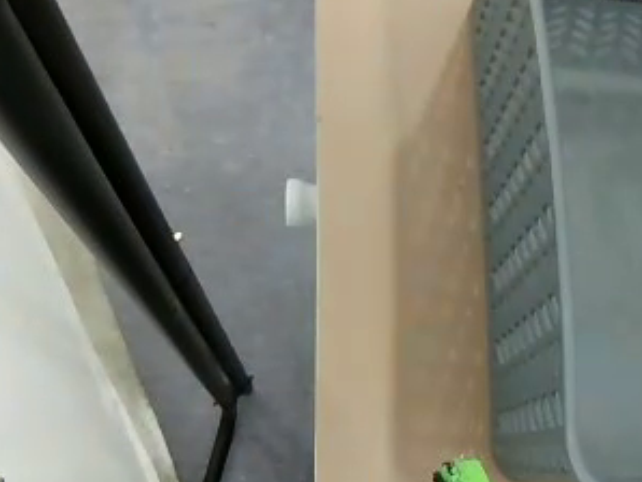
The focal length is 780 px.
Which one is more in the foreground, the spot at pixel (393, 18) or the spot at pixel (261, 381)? The spot at pixel (393, 18).
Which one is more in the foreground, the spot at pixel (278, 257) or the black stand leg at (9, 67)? The black stand leg at (9, 67).
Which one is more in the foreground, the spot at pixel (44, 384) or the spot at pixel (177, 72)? The spot at pixel (44, 384).
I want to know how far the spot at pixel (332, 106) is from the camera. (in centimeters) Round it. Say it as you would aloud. Forty-two centimetres.
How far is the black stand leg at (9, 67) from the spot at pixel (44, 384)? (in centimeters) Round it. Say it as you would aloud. Seventy-three centimetres.
